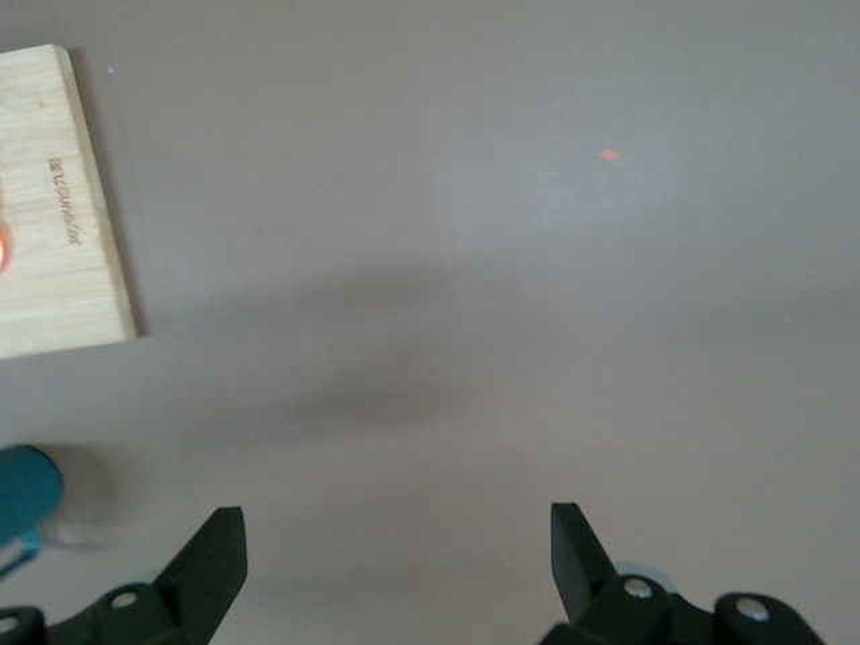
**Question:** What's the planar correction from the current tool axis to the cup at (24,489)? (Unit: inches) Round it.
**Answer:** 13 inches to the left, 4 inches down.

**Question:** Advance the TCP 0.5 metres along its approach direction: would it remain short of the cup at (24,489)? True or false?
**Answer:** False.

